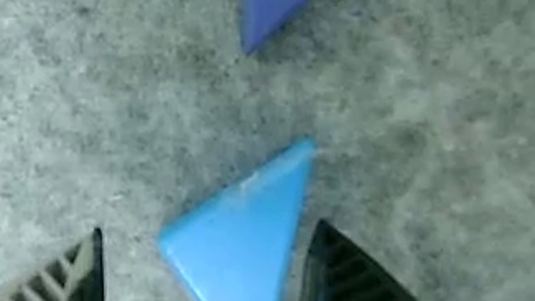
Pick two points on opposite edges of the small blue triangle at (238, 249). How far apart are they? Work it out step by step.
Physical size: about 2.4 cm
Edge pixels: (163, 231), (290, 262)
Size in the image = sqrt((290 - 163)^2 + (262 - 231)^2) = 131 px
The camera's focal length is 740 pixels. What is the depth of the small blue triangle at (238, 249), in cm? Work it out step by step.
Depth = focal length * physical size / size in the image = 740 * 2.4 / 131 = 13.6 cm
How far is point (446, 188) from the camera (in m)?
0.143
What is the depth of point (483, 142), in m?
0.141
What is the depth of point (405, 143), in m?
0.141
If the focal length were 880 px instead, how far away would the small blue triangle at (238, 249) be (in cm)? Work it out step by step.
Depth = focal length * physical size / size in the image = 880 * 2.4 / 131 = 16.1 cm
